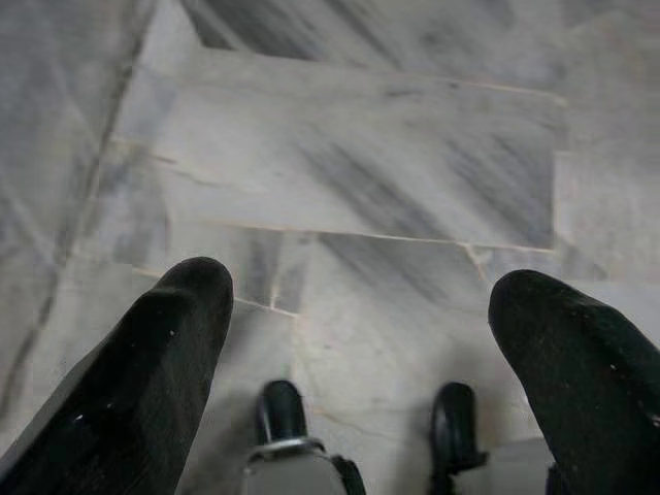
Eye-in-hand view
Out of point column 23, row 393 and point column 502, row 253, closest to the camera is point column 23, row 393.
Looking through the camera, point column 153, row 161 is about 69.8 cm away.
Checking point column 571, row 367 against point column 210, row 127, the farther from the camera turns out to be point column 210, row 127.
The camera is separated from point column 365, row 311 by 68.0 cm.
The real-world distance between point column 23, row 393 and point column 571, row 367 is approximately 72.9 cm.
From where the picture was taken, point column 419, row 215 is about 73.3 cm away.
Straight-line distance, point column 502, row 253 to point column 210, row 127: 55.6 cm.
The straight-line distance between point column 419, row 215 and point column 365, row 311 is 19.5 cm.
